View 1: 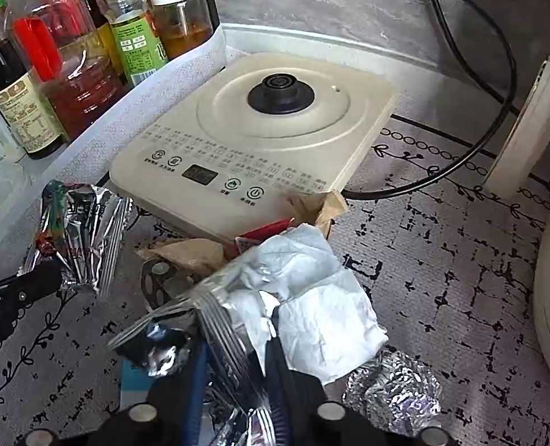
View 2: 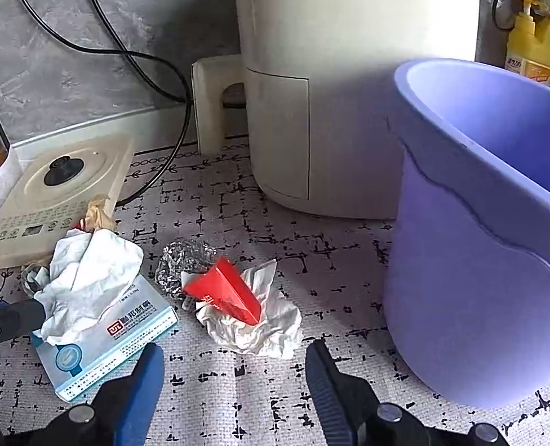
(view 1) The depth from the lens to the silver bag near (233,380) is 0.107 meters.
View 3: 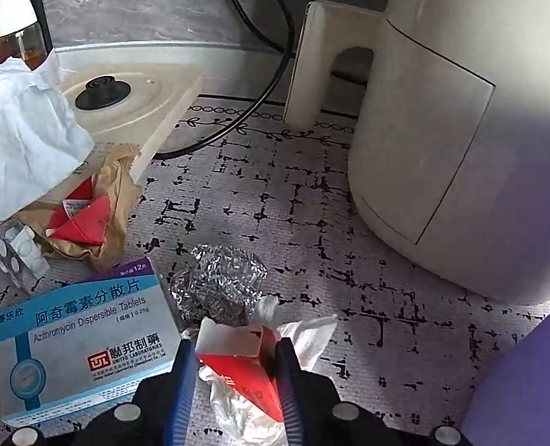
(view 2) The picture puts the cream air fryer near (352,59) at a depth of 0.217 meters.
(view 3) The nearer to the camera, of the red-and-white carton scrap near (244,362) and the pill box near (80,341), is the red-and-white carton scrap.
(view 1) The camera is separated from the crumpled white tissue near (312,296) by 0.131 meters.
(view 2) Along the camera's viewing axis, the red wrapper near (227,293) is 0.204 meters out.
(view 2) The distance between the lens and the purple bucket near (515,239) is 0.089 meters.
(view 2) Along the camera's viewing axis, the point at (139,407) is 0.080 meters out.
